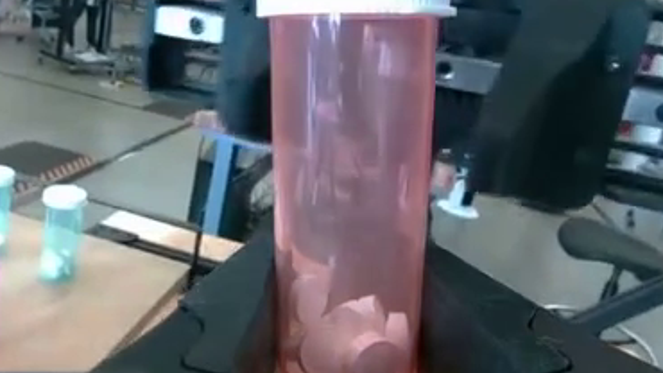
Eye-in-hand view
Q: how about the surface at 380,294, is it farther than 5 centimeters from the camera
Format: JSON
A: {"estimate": true}
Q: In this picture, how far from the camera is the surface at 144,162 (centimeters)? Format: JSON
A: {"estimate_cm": 361.5}
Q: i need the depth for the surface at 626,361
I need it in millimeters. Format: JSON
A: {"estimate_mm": 66}
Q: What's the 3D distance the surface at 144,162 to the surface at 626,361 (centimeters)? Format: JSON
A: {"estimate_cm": 375.8}
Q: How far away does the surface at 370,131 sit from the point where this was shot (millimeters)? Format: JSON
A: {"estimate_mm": 83}
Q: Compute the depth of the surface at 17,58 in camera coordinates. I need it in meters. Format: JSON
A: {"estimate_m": 5.214}
